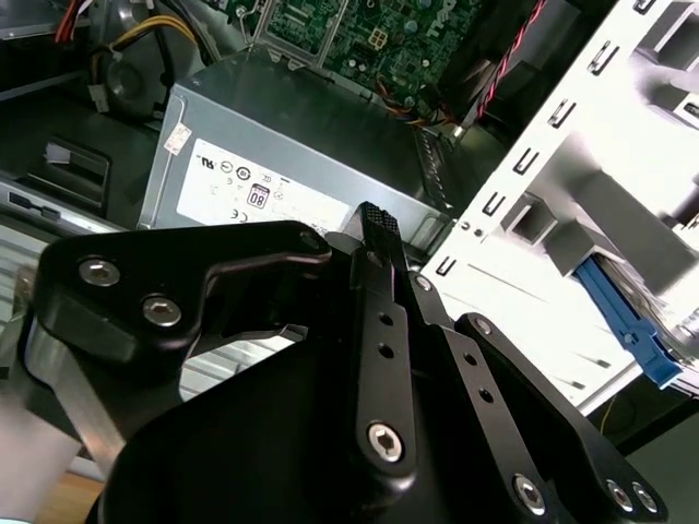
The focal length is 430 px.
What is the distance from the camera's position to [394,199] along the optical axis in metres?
0.207

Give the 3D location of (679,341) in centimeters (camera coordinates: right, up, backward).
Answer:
(21.6, -5.3, -27.8)

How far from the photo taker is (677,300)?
0.245m

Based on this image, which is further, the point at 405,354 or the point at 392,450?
the point at 405,354

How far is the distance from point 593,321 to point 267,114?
0.397m

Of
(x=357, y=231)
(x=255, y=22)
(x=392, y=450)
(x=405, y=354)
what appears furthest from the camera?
(x=255, y=22)

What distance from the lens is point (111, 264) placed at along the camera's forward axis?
7.5 cm

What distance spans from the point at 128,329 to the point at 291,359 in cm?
3.0

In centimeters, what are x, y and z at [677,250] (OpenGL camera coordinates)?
(19.0, 0.6, -24.7)

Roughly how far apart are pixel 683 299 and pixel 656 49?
15.6cm

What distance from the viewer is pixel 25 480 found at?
36.7 centimetres

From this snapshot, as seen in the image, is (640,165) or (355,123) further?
(640,165)

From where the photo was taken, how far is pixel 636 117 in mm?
325

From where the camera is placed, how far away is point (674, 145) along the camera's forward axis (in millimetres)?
334

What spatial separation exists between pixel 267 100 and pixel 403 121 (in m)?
0.127

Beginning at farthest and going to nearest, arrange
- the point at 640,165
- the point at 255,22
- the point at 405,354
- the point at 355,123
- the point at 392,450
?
the point at 640,165
the point at 255,22
the point at 355,123
the point at 405,354
the point at 392,450

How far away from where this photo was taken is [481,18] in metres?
0.238

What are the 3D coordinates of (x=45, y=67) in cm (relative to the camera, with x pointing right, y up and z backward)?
(-19.4, 12.4, -27.4)

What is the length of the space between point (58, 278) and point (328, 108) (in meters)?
0.216

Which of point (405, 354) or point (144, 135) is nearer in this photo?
point (405, 354)

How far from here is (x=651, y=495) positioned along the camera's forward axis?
81 millimetres

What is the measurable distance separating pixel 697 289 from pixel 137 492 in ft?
0.952

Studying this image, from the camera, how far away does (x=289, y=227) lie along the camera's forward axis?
11.5 cm
